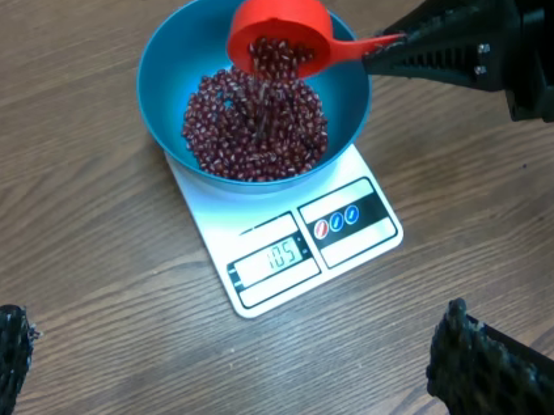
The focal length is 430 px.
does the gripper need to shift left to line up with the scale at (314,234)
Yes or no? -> No
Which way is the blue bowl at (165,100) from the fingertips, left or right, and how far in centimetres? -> 5.7 cm to the left, approximately.
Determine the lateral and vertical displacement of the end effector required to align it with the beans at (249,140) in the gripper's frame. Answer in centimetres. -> Go 0.9 cm to the right and 5.0 cm down.
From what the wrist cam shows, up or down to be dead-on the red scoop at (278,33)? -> Move the hand up.
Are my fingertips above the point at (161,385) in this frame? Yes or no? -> Yes.
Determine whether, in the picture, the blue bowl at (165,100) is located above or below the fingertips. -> The blue bowl at (165,100) appears above the fingertips in the picture.
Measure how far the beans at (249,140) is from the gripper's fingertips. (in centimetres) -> It measures 25.7 cm.
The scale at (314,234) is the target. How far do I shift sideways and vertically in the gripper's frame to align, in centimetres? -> The sideways and vertical offset from the gripper's axis to the scale at (314,234) is 6.2 cm to the right and 11.9 cm down.
